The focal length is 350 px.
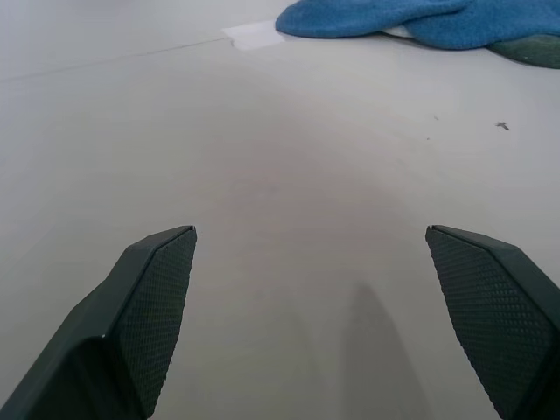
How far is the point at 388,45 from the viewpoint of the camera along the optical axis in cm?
28.3

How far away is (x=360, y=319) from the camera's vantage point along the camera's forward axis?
0.11 meters

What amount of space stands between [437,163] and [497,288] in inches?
4.54

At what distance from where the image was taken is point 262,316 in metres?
0.11

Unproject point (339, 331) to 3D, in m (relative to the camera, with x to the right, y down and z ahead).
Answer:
(0.019, 0.038, 0.110)

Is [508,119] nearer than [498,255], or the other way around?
[498,255]

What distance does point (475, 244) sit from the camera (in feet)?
0.26

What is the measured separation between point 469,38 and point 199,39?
0.22 meters

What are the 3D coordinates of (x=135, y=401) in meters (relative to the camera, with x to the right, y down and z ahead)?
(-0.027, 0.035, 0.063)

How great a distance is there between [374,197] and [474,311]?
0.265 ft

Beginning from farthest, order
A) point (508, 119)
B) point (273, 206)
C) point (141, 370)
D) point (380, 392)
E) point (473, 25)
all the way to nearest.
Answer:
point (473, 25) > point (508, 119) > point (273, 206) > point (380, 392) > point (141, 370)

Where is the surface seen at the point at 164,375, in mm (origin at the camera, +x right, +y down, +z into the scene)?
(-25, 35, 74)

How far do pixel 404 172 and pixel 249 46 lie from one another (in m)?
0.18

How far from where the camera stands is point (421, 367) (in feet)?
0.33

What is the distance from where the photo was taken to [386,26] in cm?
28.6

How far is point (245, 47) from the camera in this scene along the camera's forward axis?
0.912ft

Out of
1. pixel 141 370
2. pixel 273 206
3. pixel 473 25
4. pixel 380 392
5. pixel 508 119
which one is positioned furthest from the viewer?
pixel 473 25

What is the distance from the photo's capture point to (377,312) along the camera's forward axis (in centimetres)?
11.4

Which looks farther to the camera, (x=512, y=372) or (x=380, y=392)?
(x=380, y=392)

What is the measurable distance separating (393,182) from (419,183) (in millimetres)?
12

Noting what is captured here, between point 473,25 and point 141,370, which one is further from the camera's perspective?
point 473,25

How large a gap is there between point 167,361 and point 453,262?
0.07 meters

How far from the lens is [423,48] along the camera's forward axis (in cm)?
28.0
